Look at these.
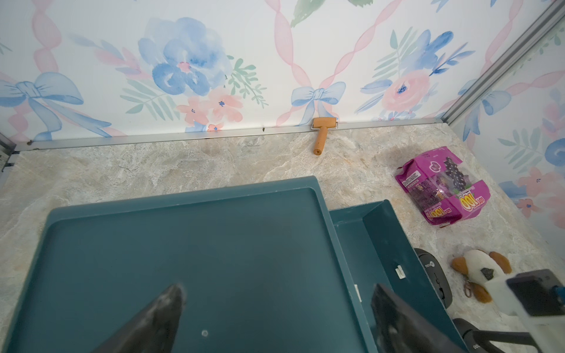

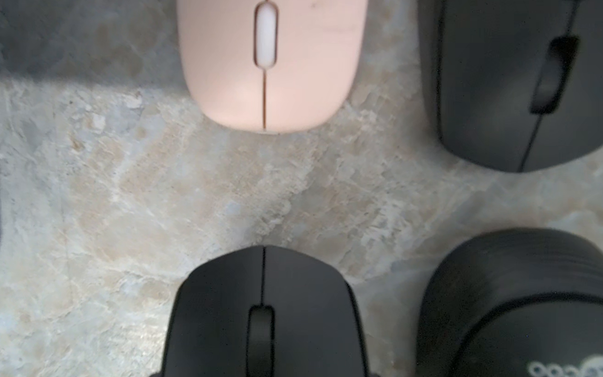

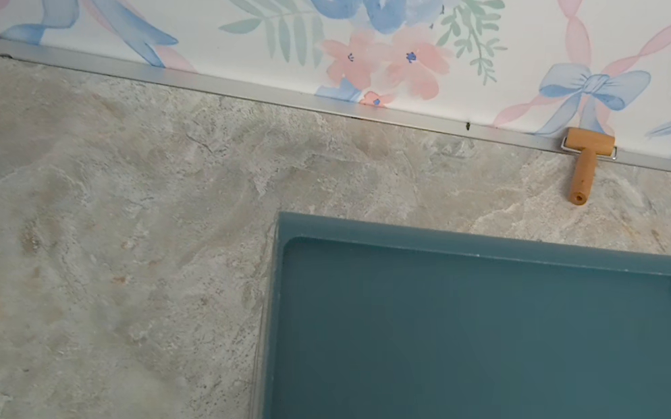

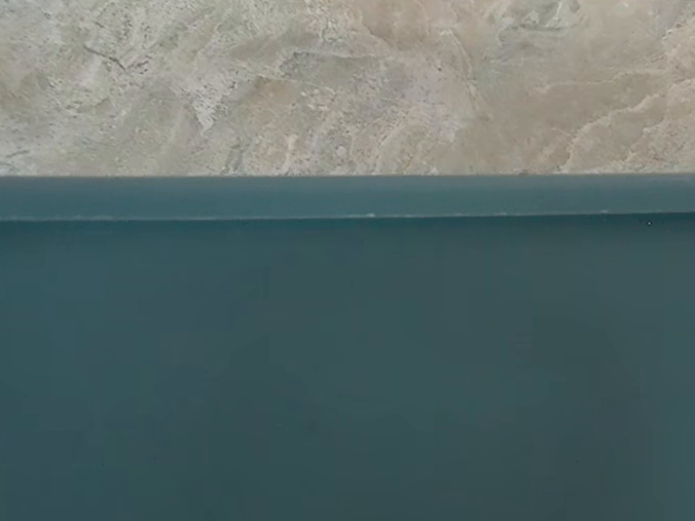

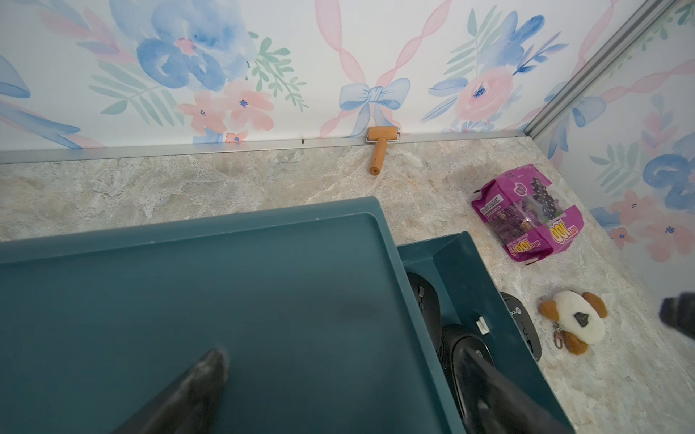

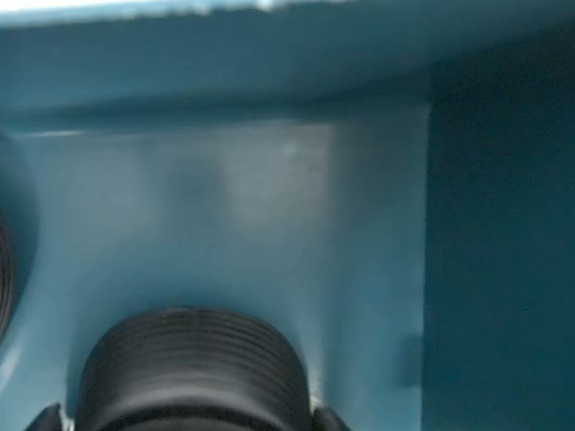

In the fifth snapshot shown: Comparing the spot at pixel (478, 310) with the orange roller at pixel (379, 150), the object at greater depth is the orange roller at pixel (379, 150).
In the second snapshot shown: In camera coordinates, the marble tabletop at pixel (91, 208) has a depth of 115 mm.
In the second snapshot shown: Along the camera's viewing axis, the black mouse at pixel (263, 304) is 84 mm out.
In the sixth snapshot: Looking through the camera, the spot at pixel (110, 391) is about 71 mm away.
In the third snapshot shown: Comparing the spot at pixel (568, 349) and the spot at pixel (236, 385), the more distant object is the spot at pixel (236, 385).
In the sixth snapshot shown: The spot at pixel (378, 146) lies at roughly 106 mm from the camera.
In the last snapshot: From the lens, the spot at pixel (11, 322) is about 88 mm away.
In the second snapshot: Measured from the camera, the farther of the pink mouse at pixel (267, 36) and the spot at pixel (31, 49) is the spot at pixel (31, 49).
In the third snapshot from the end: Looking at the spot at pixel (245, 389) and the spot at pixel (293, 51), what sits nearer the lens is the spot at pixel (245, 389).
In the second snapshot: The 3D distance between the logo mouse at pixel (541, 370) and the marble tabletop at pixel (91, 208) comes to 154 mm.
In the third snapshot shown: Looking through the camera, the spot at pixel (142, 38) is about 489 mm away.
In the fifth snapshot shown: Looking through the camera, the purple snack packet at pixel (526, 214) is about 405 mm away.
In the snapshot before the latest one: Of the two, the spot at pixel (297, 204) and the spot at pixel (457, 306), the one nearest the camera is the spot at pixel (457, 306).
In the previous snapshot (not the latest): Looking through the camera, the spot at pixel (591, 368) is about 363 mm away.
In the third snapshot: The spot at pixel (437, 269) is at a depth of 179 mm.
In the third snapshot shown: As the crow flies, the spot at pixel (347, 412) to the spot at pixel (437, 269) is 62 mm.
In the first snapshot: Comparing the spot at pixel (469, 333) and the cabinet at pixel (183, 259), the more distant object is the spot at pixel (469, 333).
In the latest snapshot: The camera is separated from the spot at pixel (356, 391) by 111 mm.
